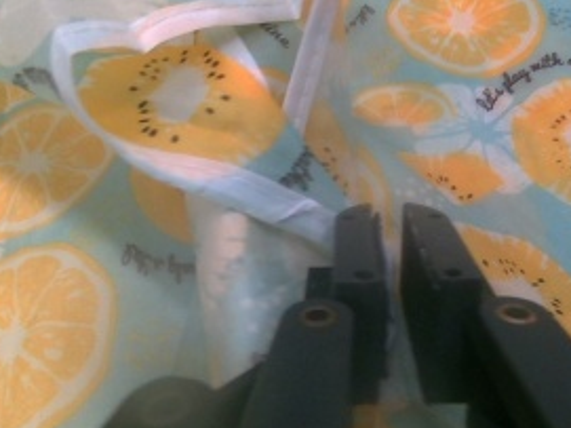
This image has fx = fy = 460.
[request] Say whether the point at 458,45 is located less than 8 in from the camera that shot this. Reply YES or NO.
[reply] YES
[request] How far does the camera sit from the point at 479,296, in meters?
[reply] The depth is 0.073 m.
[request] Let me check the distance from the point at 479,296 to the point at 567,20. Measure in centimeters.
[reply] Straight line: 12.2 cm.
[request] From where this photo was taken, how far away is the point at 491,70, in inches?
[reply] Somewhere near 5.4 in.
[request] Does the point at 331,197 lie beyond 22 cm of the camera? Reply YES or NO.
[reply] NO
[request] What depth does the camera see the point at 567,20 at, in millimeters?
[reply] Depth: 142 mm.
